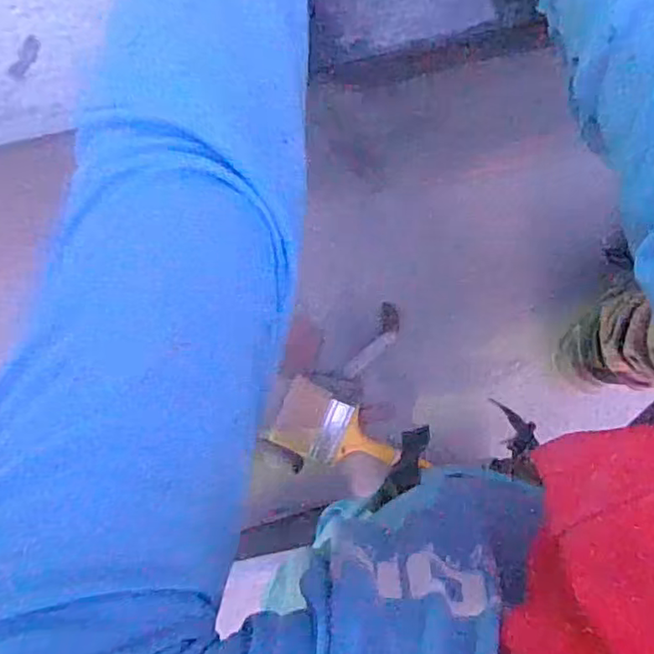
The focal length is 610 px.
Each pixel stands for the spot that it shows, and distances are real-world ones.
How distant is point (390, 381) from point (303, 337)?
13.8 cm

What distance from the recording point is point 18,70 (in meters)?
0.489

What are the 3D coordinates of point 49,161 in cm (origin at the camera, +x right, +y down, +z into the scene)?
(-21.0, -12.7, 51.4)

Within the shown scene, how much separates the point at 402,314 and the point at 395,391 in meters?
0.113

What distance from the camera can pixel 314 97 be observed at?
75.3 cm

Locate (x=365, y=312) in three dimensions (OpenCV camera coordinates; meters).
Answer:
(0.060, -0.019, 0.852)

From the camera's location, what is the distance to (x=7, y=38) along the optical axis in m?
0.488

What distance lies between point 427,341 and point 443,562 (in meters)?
0.607

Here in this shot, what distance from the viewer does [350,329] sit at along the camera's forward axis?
33.53 inches

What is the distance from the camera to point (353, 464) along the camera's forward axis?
2.804 ft

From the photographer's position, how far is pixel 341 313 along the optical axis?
0.848 metres

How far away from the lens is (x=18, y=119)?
1.626ft

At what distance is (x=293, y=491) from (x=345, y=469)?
78 millimetres

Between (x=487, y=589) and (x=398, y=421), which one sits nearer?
(x=487, y=589)

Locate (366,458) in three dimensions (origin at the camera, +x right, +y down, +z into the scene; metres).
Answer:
(0.062, 0.189, 0.860)

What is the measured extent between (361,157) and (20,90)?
1.344 feet

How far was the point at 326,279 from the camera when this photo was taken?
83.8 centimetres

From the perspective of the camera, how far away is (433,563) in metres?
0.267

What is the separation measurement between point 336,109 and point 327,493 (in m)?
0.503
